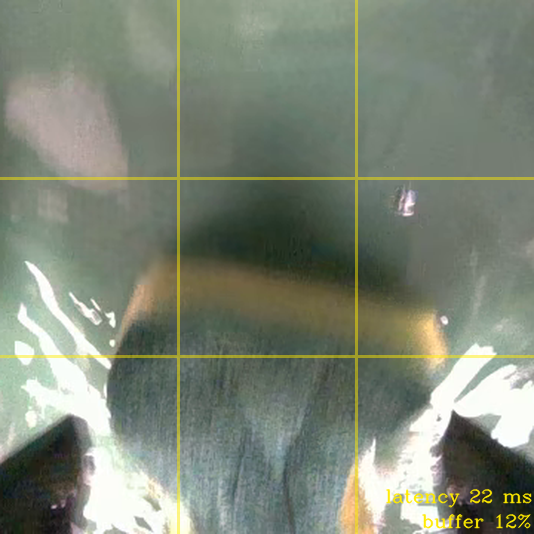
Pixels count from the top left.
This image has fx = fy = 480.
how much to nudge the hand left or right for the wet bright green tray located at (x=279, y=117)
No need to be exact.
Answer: Right 3 millimetres
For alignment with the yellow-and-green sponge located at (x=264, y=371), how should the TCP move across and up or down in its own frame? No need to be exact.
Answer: Right 0 millimetres and up 10 millimetres
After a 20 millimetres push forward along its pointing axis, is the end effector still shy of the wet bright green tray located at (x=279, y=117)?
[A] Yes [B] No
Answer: A
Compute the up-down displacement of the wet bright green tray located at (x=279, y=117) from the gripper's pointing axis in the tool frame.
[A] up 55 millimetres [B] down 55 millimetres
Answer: A
